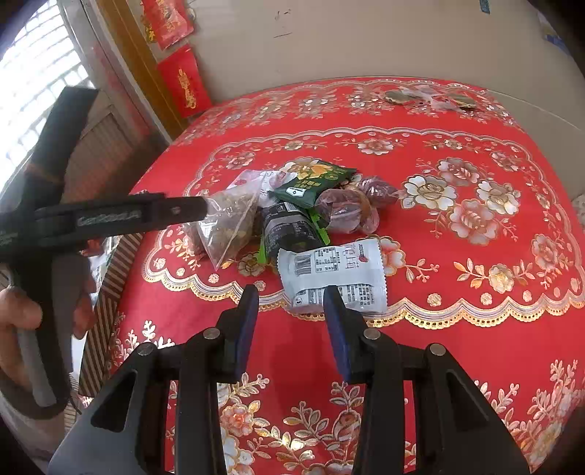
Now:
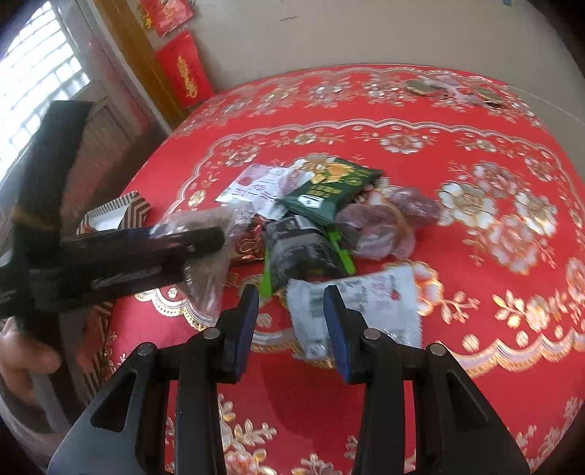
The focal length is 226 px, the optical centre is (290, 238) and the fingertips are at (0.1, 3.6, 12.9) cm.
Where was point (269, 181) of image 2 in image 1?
[262, 180]
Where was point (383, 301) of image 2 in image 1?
[353, 262]
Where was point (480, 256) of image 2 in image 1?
[440, 231]
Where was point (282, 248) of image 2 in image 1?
[273, 225]
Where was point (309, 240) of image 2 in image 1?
[295, 219]
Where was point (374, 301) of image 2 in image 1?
[346, 262]
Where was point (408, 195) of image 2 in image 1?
[371, 182]
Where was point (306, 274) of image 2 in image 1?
[292, 246]
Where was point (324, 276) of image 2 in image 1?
[306, 248]
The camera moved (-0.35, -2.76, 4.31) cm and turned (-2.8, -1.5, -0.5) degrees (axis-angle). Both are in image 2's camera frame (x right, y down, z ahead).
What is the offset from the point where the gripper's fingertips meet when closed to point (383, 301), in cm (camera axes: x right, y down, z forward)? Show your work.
Match in image 1: (353, 262)
Lens distortion: too large to triangulate
Estimated depth ≈ 12.5 cm
Right of the camera ≈ 5.7 cm
Down from the camera ≈ 3.8 cm
From the fingertips = (right, down, depth) - fingertips = (5.7, 3.8, 12.5) - (0.1, 3.6, 12.9) = (5.6, 0.2, -0.4) cm
Between the fingers? no
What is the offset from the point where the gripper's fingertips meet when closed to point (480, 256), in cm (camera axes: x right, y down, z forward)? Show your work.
Match in image 1: (440, 231)
Lens distortion: too large to triangulate
Estimated depth ≈ 12.8 cm
Right of the camera ≈ 14.9 cm
Down from the camera ≈ 1.4 cm
From the fingertips = (right, down, depth) - fingertips = (14.9, 1.4, 12.8) - (0.1, 3.6, 12.9) = (14.8, -2.2, -0.1) cm
Between the fingers? no
